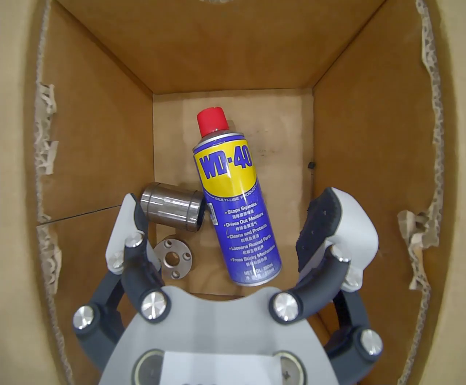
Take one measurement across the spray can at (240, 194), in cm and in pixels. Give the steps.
True span ~ 6.0 cm
Edge pixels: (207, 204), (260, 189)
Span in the image = sqrt((260 - 207)**2 + (204 - 189)**2) = 55 px
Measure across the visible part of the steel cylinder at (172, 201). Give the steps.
True span ~ 4.9 cm
Edge pixels: (167, 226), (176, 186)
Span in the image = sqrt((176 - 167)**2 + (226 - 186)**2) = 41 px
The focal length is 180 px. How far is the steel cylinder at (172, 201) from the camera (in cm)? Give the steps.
Distance from the camera = focal length * true span / span in the image = 180 * 4.9 / 41 = 21.5 cm
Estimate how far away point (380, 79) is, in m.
0.109
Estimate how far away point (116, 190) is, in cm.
17.3
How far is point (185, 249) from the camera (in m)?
0.232
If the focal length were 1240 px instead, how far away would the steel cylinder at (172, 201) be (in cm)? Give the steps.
Distance from the camera = focal length * true span / span in the image = 1240 * 4.9 / 41 = 148.2 cm
